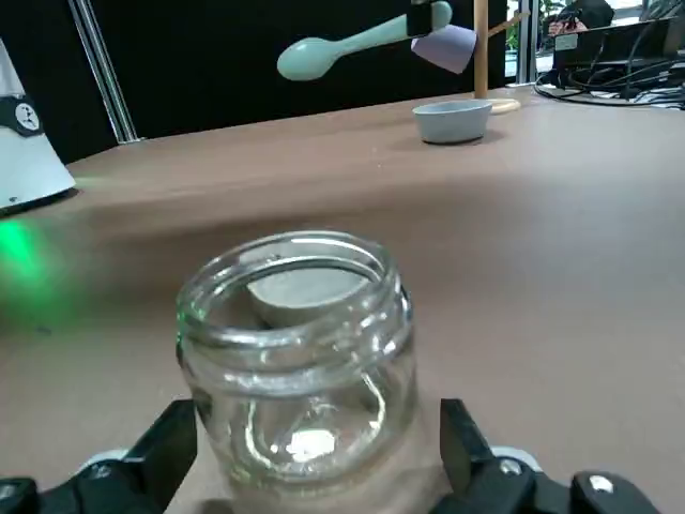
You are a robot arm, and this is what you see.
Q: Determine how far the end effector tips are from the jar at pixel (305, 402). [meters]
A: 0.006 m
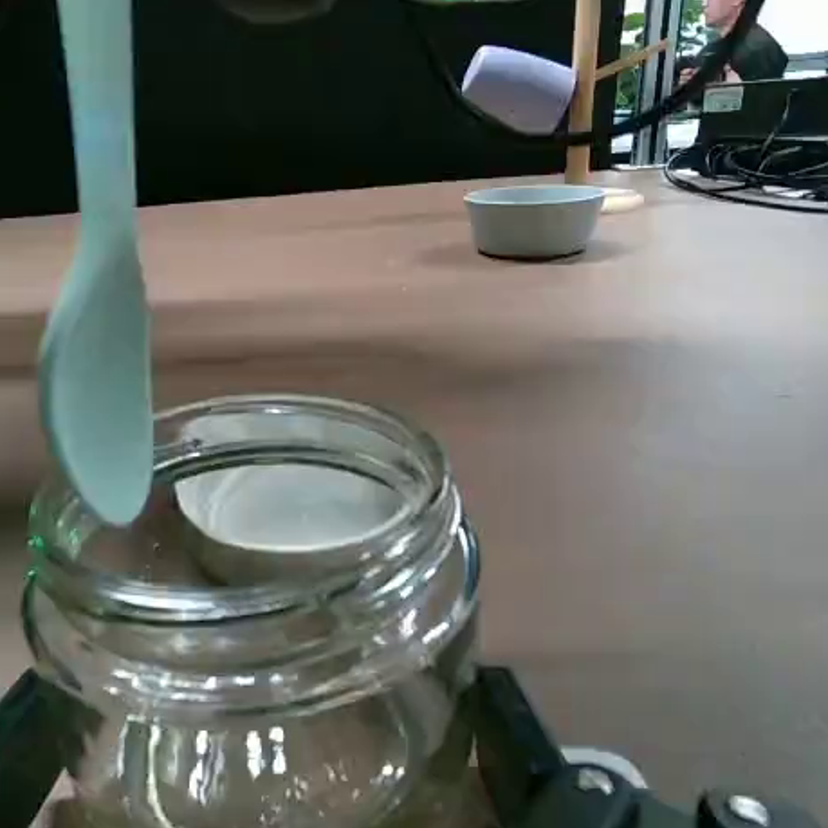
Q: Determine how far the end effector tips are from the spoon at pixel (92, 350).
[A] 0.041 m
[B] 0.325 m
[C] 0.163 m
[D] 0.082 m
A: D
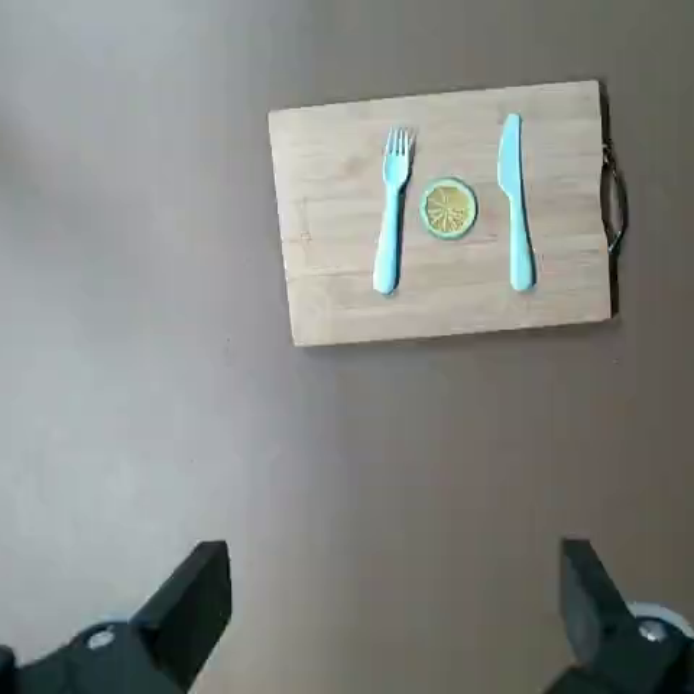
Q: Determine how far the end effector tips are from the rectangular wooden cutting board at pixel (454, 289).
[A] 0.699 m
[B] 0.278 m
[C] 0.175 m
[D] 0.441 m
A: D
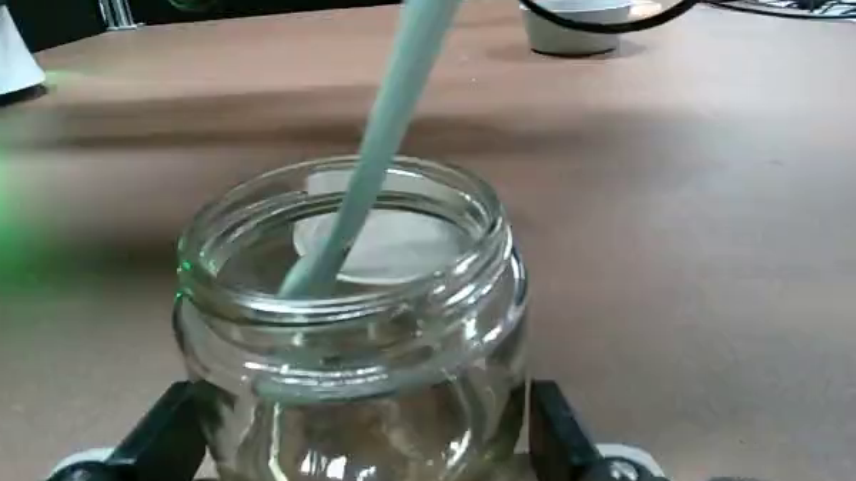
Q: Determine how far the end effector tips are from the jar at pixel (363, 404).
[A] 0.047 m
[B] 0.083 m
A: A
